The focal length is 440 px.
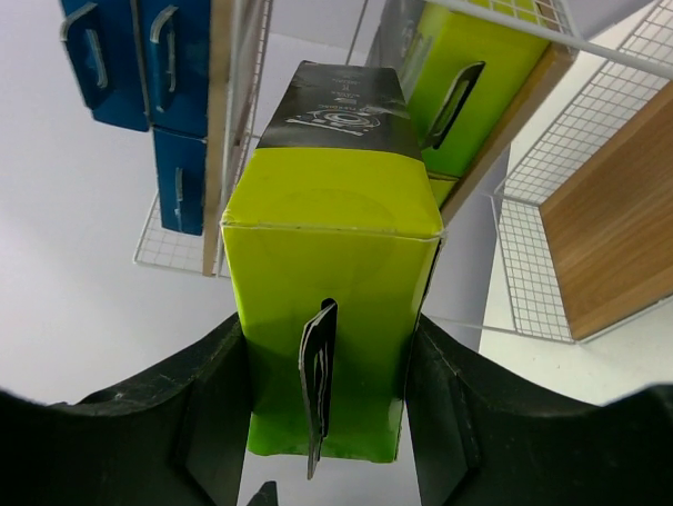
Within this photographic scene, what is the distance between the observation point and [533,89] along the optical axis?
22.1 cm

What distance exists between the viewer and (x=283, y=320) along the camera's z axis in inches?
4.40

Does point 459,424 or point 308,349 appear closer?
point 459,424

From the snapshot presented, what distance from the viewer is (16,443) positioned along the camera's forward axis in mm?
38

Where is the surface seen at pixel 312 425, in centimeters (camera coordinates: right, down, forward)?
(-0.7, 4.9, 12.5)

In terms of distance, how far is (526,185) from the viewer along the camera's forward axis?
0.641 meters

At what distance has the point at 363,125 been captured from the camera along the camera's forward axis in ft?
0.476

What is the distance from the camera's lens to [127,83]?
0.234 m

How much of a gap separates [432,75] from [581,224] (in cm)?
36.7

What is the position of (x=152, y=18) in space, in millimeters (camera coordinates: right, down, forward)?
(-86, -110, 203)

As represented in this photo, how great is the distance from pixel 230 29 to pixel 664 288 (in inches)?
16.27

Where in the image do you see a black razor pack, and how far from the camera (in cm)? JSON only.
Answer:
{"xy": [331, 234], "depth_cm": 9.7}

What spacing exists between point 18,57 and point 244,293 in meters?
0.721

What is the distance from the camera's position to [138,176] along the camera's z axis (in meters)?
0.634

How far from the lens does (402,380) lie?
0.413ft

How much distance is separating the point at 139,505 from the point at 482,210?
0.740m

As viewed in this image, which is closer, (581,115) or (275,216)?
(275,216)

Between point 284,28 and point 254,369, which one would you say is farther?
point 284,28
